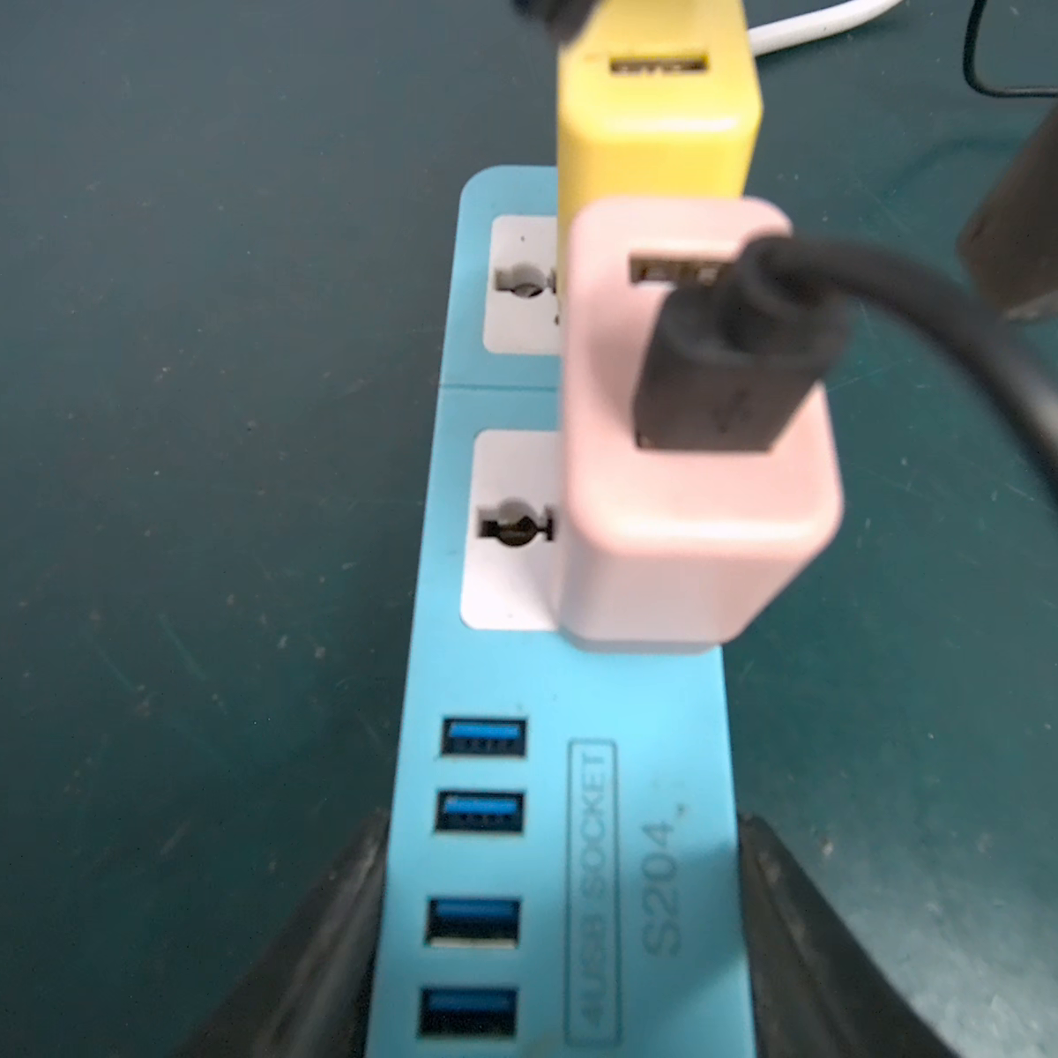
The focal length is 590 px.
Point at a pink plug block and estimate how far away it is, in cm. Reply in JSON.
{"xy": [687, 538], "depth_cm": 5.9}
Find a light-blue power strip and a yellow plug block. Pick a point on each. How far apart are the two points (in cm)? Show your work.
Light-blue power strip: at (615, 972), depth: about 7.7 cm
Yellow plug block: at (657, 119), depth: about 7.1 cm
Difference across the image: about 10.0 cm
Depth difference = 7.7 - 7.1 = 0.6 cm
Straight-line distance = sqrt(difference across the image^2 + depth difference^2) = sqrt(10.0^2 + 0.6^2) = 10.0 cm
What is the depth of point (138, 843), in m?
0.107
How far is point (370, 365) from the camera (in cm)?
14.9
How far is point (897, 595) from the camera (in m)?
0.122
